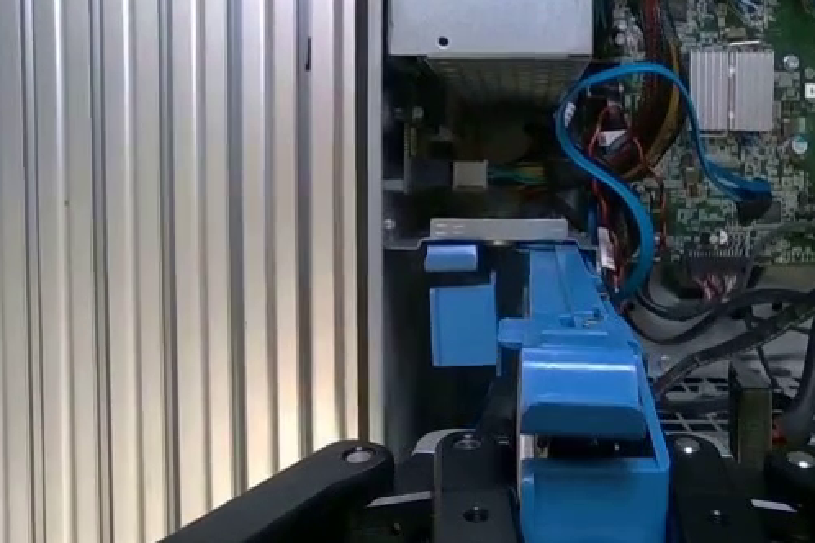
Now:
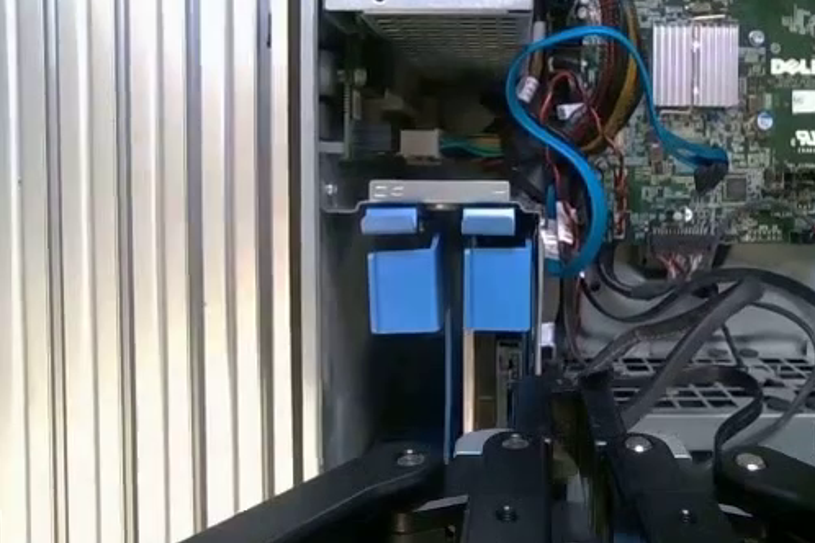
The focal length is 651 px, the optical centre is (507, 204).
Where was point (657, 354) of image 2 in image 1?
[693, 373]
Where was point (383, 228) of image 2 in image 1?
[446, 266]
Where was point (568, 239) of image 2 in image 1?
[611, 265]
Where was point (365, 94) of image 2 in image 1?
[420, 129]
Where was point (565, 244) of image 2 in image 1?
[608, 270]
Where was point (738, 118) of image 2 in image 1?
[773, 142]
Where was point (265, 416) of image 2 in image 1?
[306, 432]
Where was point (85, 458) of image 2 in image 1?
[131, 473]
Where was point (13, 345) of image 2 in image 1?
[61, 362]
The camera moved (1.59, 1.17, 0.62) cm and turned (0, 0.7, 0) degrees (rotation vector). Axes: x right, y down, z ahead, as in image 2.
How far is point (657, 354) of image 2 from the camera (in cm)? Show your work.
In image 1: (693, 373)
Lens distortion: small
Without the rotation = (693, 373) rotated by (0, -0.7, 0) degrees = (684, 372)
Shift in x = 684 - 657 = 27 px
Pixels from centre = 684 - 507 = 177 px
Depth = (focal length · move right - pixels from centre · move ahead) / shift = (651 · 1.59 - 177 · 0.62) / 27 = (1035.09 - 109.74) / 27 = 925.35 / 27 = 34.3 cm
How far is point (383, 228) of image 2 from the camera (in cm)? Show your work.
In image 1: (446, 266)
Lens distortion: small
Without the rotation = (446, 266) rotated by (0, -0.7, 0) degrees = (438, 266)
Shift in x = 438 - 383 = 55 px
Pixels from centre = 438 - 507 = -69 px
Depth = (focal length · move right - pixels from centre · move ahead) / shift = (651 · 1.59 - (-69) · 0.62) / 55 = (1035.09 - (-42.78)) / 55 = 1077.87 / 55 = 19.6 cm
